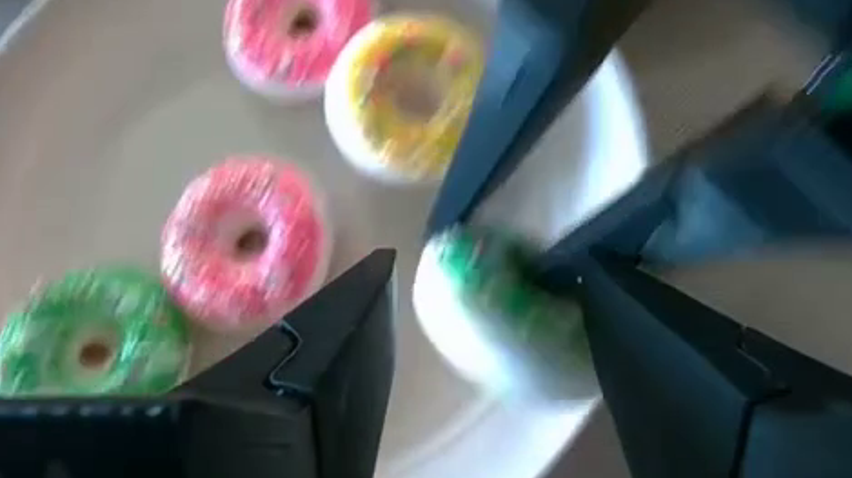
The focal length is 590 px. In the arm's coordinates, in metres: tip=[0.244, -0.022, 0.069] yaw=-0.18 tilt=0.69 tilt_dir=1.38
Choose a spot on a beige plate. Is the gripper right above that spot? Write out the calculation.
Beige plate: at (26, 84)
Spot straight below the gripper: (480, 322)
Offset right in the picture ~ -0.145 m
Offset up in the picture ~ 0.071 m
Picture right, in the arm's axes = (cos(yaw), sin(yaw)) = (cos(-0.18), sin(-0.18)) = (0.984, -0.179)
Picture up, in the arm's axes = (-sin(yaw), cos(yaw)) = (0.179, 0.984)
Move = offset right * picture right + offset up * picture up = -0.145 * (0.984, -0.179) + 0.071 * (0.179, 0.984) = (-0.130, 0.096) m
Goal = tip + move = (0.244, -0.022) + (-0.130, 0.096) = (0.114, 0.074) m
Length of the move = sqrt((-0.130)**2 + 0.096**2) = 0.162 m
Lined up (within 0.02 m)? 0.162 >= 0.02, so no
